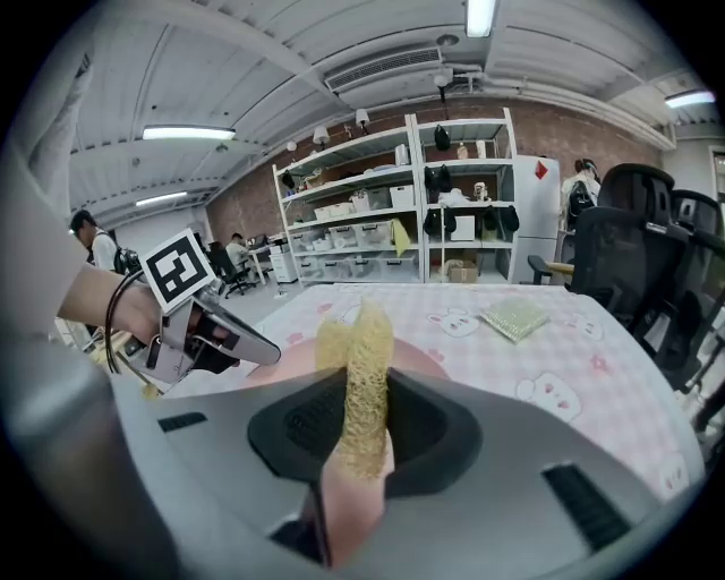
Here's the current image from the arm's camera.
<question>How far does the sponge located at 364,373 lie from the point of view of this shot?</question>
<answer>About 0.09 m.</answer>
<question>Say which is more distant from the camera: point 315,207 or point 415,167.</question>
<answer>Point 315,207.</answer>
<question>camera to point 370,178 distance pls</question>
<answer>About 1.73 m.</answer>
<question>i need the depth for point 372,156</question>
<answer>About 2.02 m.</answer>
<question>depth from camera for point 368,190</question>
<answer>About 1.83 m.</answer>
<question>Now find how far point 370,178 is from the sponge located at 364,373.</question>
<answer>About 2.06 m.</answer>
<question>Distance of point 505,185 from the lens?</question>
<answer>About 1.38 m.</answer>
